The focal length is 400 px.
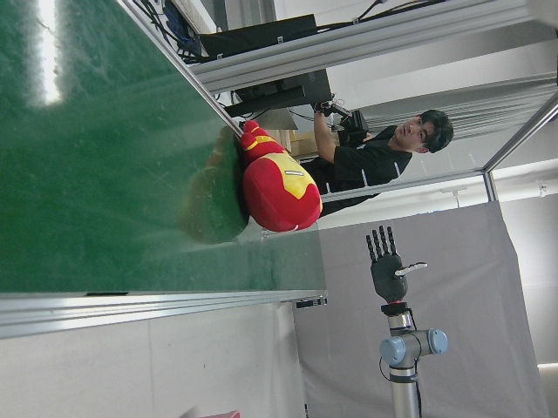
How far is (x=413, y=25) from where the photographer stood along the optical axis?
2.086 ft

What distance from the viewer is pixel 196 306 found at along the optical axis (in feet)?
1.304

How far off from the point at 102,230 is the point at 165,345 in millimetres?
513

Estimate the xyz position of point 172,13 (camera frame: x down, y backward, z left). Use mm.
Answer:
(-576, -1178, 317)

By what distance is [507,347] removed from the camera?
1567 mm

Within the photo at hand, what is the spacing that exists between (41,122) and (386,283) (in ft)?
4.202

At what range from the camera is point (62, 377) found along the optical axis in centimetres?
48.1

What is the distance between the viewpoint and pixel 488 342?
5.193ft

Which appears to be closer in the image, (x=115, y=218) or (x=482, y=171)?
(x=115, y=218)

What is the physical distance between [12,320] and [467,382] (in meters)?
1.742

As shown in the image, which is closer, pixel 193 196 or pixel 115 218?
pixel 115 218

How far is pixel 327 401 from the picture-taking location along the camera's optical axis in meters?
1.734

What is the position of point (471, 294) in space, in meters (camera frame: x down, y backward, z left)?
(0.348, -1.632, -0.776)

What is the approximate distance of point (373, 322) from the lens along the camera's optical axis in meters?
1.731

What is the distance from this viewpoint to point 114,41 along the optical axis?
0.329m

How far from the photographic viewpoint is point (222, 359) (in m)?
0.956

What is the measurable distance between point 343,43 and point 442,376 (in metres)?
1.435

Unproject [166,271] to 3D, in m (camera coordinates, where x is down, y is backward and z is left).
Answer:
(0.054, -0.350, 0.099)

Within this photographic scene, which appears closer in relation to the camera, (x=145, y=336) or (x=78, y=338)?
(x=78, y=338)

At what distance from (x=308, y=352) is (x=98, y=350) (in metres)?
1.365

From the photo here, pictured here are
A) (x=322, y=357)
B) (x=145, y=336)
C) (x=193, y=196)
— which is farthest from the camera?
(x=322, y=357)

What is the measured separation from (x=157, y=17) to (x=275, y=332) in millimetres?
1084

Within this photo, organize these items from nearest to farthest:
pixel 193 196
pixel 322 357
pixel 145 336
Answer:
1. pixel 193 196
2. pixel 145 336
3. pixel 322 357
